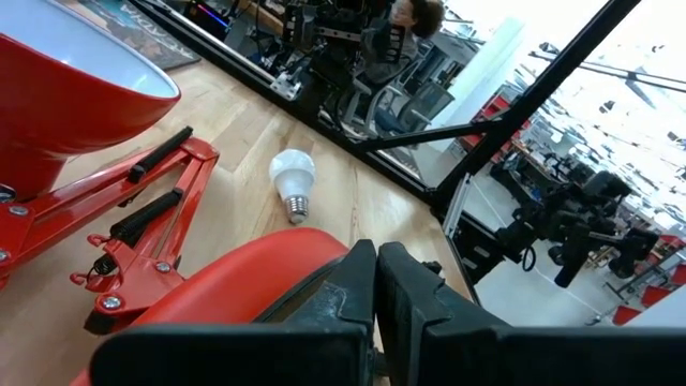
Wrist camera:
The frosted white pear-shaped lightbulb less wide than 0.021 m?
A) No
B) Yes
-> A) No
